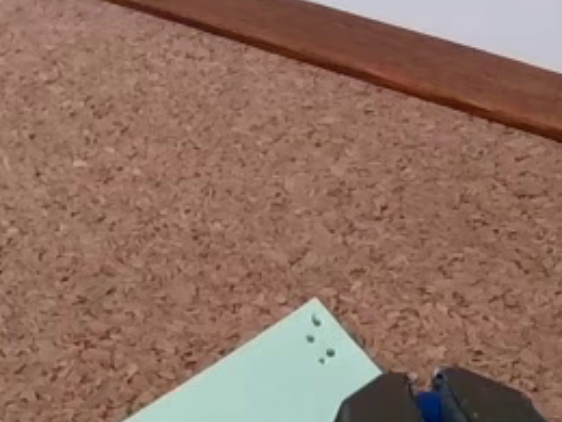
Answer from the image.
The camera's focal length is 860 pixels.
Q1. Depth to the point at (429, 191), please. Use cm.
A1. 14.4cm

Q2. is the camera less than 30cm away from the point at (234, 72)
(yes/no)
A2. yes

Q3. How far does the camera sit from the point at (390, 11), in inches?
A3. 8.3in

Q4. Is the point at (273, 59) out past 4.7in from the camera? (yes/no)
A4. yes

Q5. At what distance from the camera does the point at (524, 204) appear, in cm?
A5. 14.1cm

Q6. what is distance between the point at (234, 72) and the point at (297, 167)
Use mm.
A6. 33mm

